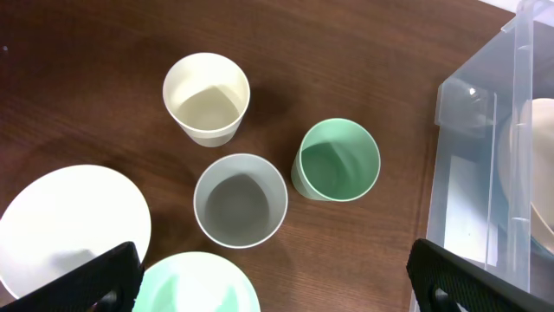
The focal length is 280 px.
Along the tool axis, the green cup @ (338,159) sits beyond the tool tip by 21.9 cm.
Given the cream cup @ (206,99) and the grey cup @ (241,200), the closer one to the gripper is the grey cup.
Of the mint bowl @ (194,282) and the white bowl @ (74,229), the fingers are closer to the mint bowl.
The off-center distance of the green cup @ (338,159) from the gripper centerline is 6.9 cm right.
